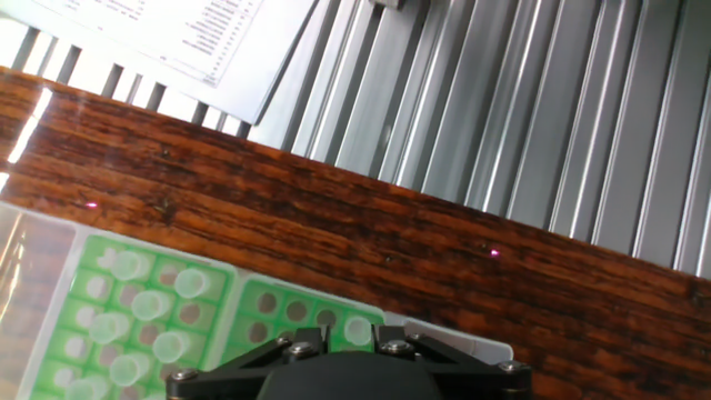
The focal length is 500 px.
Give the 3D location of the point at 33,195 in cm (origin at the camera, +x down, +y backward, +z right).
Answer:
(-0.1, -40.9, -26.4)

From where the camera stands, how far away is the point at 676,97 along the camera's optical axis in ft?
1.542

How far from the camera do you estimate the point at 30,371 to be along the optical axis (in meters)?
0.272

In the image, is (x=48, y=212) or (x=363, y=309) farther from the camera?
(x=48, y=212)

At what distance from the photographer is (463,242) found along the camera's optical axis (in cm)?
43.0

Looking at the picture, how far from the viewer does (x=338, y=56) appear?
1.477ft

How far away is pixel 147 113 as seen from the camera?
1.400ft

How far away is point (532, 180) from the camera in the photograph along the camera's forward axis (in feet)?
1.465

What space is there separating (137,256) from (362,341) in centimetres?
13.1

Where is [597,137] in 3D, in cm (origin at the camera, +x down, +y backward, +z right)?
(-5.3, -45.8, 21.6)

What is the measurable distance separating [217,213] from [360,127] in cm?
14.3

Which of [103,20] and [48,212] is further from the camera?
[103,20]

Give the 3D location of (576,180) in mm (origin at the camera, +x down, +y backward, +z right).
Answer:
(-14, -450, 194)

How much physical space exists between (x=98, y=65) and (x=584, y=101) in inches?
16.99

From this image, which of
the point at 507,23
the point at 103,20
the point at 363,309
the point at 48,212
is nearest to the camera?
the point at 363,309

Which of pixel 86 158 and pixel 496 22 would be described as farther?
pixel 496 22

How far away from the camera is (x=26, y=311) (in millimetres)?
372

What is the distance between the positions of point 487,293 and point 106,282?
29.0 cm

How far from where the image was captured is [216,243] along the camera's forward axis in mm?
415

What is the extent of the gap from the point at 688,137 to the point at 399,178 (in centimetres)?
27.2

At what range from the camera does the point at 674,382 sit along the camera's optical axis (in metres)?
0.424

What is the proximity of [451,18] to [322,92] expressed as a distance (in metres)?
0.140

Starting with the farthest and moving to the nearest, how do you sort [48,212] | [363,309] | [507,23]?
[507,23]
[48,212]
[363,309]
